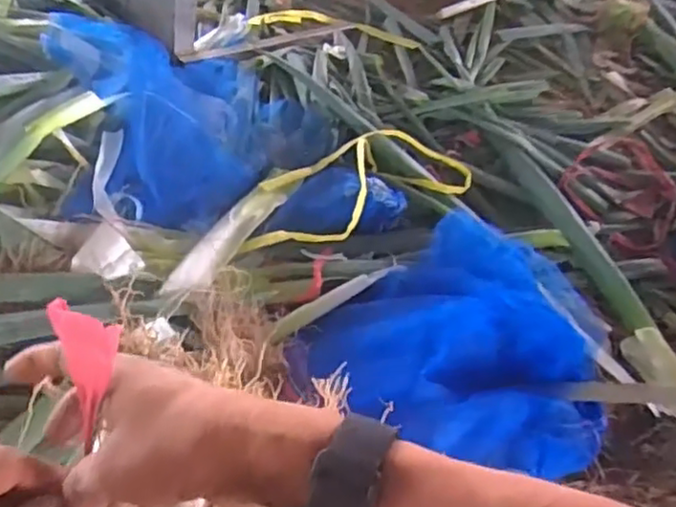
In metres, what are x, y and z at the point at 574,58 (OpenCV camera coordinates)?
(0.409, -0.337, 1.162)

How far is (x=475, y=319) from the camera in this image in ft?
2.35

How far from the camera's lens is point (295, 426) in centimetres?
26.9

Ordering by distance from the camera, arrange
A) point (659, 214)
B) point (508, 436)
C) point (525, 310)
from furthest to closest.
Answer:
point (659, 214) > point (525, 310) > point (508, 436)

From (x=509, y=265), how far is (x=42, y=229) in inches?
20.91

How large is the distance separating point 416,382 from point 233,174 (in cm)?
36.1

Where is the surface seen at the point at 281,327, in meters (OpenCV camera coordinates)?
(-0.062, 0.081, 0.725)

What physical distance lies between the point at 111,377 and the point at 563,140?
0.87 meters

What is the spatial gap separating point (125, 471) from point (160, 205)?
557 millimetres

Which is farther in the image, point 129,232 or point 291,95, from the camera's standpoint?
point 291,95

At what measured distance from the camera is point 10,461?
0.32 metres

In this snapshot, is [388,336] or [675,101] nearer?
[388,336]

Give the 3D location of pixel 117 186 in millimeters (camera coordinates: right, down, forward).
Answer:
(-263, -80, 781)

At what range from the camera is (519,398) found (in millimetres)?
679

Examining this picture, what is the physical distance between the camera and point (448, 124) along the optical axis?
1.02m

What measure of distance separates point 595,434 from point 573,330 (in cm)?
11.7

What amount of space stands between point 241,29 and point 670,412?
821mm

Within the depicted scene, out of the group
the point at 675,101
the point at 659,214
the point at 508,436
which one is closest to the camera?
the point at 508,436

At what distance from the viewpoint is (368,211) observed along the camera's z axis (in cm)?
84.8

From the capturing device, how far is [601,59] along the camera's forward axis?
3.834ft

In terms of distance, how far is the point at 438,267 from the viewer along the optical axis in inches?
30.41

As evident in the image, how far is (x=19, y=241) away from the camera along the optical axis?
0.72 meters

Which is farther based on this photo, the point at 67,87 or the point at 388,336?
the point at 67,87
